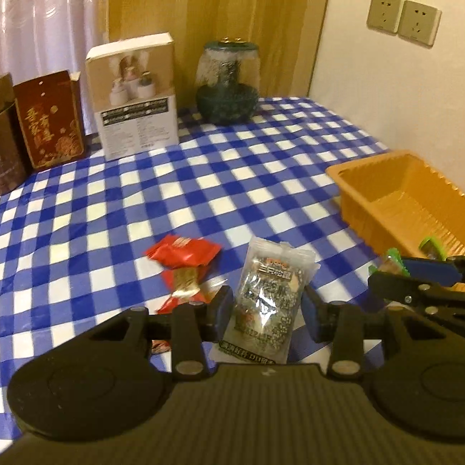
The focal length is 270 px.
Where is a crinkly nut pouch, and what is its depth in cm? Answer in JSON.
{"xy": [270, 300], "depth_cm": 14.6}
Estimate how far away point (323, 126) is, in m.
0.560
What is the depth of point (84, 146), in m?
0.377
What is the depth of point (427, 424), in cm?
3.5
